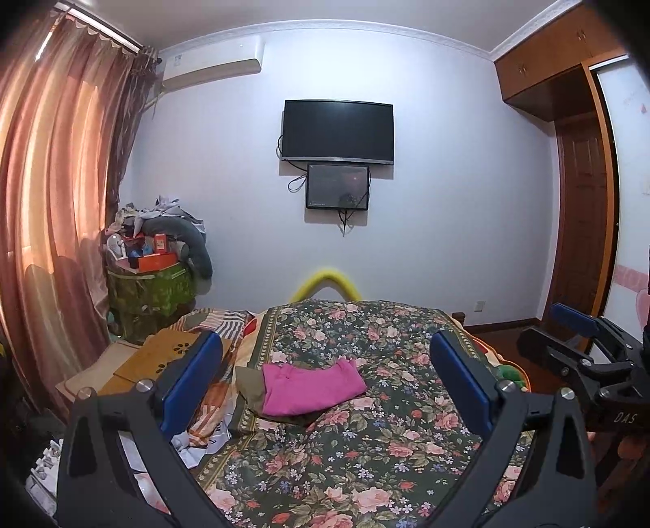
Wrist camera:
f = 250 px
Distance of pixel 296,175 from the lens? Use meters. Tell me briefly. Measured from the camera, pixel 296,175 is 1.59 m away.
distance pixel 457,183 and pixel 135,341
Use meters. Tell me briefly. distance from pixel 457,183 to pixel 135,341 is roughly 2.71 m
Let me know the depth of pixel 135,341. Use meters. Tell me briefly. The range from the camera to pixel 135,341 is 1.44 m.
For this image, determine the depth of pixel 502,362. Use meters. Tell me briefly. From where the picture was taken, pixel 502,362 is about 0.59 m away.
Distance between pixel 384,253 and pixel 294,189 please
Use meters. Tell me briefly. In the real scene, pixel 384,253 and pixel 294,189 are separated by 0.75 m, point to point.
is pixel 457,183 further away than 3.3 m from cam
Reply YES or NO. NO
